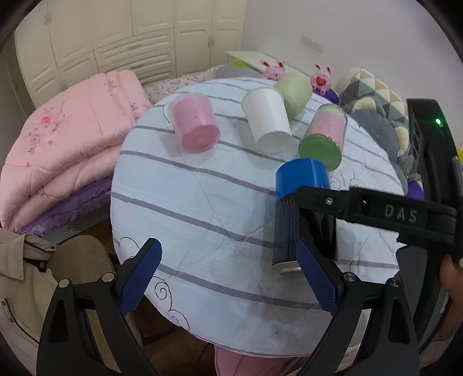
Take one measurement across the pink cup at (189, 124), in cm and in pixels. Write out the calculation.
Physical size ≈ 5.9 cm
Endpoints: (173, 130), (215, 115)
Size in pixels = √((215 - 173)² + (130 - 115)²) = 45 px
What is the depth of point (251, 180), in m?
0.23
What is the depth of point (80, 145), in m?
0.47
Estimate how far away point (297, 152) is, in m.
0.26
